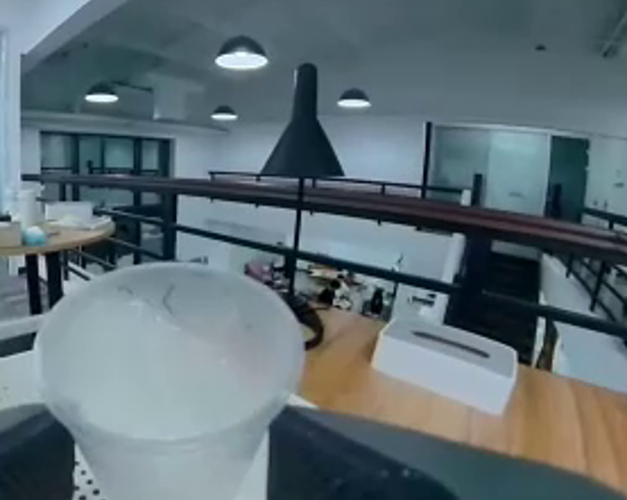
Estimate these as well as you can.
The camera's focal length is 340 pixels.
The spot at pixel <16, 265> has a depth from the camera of 2.31 m.
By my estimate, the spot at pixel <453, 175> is 6.02 m from the camera.
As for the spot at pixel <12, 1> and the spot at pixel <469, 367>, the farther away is the spot at pixel <12, 1>.
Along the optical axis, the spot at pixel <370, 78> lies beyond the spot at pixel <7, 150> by 3.67 m.
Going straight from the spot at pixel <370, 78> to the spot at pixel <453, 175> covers 2.12 m.
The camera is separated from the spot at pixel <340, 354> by 0.61 m.
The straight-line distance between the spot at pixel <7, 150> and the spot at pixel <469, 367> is 3.36 m.
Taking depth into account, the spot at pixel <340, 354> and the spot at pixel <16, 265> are 3.20 m apart.
